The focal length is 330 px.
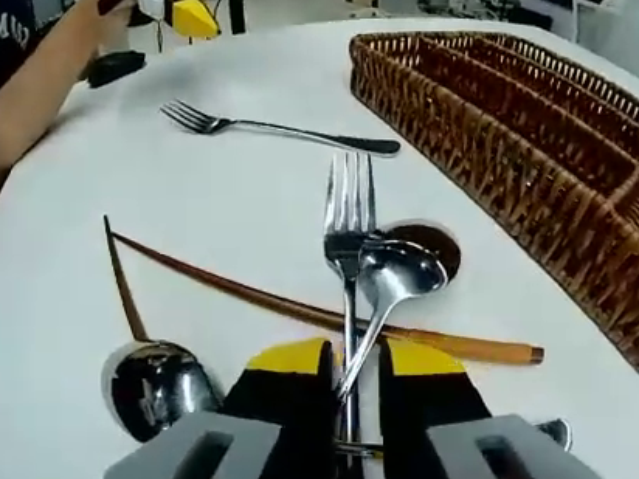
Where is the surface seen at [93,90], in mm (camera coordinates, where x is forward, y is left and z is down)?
(358, 338, -198)

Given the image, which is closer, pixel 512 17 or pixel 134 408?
pixel 134 408

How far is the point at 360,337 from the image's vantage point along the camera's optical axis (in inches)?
5.18

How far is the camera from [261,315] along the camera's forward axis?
5.59 inches

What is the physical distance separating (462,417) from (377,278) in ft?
0.242

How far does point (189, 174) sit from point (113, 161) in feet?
0.276

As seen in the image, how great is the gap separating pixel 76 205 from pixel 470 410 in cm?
26.0

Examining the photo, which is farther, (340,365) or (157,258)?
(157,258)

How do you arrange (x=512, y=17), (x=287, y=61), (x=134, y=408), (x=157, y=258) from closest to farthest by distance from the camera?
(x=134, y=408), (x=157, y=258), (x=287, y=61), (x=512, y=17)

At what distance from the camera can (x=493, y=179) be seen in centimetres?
15.9

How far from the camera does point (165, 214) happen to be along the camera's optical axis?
0.609 feet

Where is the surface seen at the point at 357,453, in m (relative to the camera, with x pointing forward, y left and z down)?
(0.098, -0.011, 0.076)

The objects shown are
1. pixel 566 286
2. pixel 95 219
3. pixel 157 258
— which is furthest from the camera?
pixel 95 219

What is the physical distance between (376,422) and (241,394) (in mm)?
57

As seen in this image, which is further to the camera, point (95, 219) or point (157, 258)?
point (95, 219)

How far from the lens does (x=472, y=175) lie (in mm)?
175

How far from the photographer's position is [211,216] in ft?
0.603

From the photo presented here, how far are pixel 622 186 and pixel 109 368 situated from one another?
25.9 centimetres

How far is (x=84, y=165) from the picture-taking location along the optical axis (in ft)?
0.749

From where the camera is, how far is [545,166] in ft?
0.406

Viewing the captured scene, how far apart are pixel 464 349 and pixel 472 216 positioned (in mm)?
86

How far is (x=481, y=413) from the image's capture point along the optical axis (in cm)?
6.5

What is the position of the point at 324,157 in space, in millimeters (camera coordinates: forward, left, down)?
(218, -3, -56)
